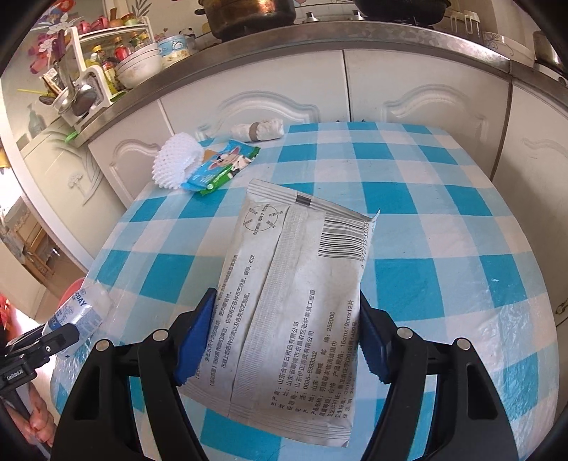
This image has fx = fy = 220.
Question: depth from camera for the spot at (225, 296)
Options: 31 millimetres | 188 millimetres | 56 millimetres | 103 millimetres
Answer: 103 millimetres

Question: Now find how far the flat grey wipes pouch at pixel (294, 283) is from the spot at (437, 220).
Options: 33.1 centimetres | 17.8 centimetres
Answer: 17.8 centimetres

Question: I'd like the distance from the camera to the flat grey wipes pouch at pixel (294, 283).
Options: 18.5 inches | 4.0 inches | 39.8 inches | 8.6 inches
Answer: 4.0 inches

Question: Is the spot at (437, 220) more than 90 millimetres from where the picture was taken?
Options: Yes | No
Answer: Yes

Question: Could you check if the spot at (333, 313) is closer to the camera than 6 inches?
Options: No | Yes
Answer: Yes

